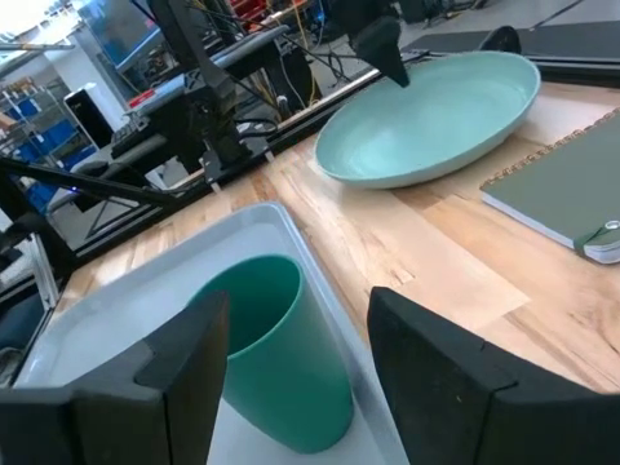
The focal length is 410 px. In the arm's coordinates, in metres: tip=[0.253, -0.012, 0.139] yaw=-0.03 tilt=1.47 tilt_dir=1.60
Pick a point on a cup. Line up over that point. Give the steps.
Cup: at (286, 379)
Going straight down, the gripper lands: below the image
Error right in the image ≈ -0.044 m
Error up in the image ≈ 0.066 m
Image right, in the arm's axes = (cos(yaw), sin(yaw)) = (cos(-0.03), sin(-0.03)) = (1.000, -0.030)
Image up, in the arm's axes = (-sin(yaw), cos(yaw)) = (0.030, 1.000)
Move = error right * image right + error up * image up = -0.044 * (1.000, -0.030) + 0.066 * (0.030, 1.000) = (-0.042, 0.067) m
New position = tip + move = (0.253, -0.012) + (-0.042, 0.067) = (0.211, 0.055) m
Distance to move = sqrt((-0.042)^2 + 0.067^2) = 0.079 m
Already lined up (within 0.02 m)? 0.079 >= 0.02, so no
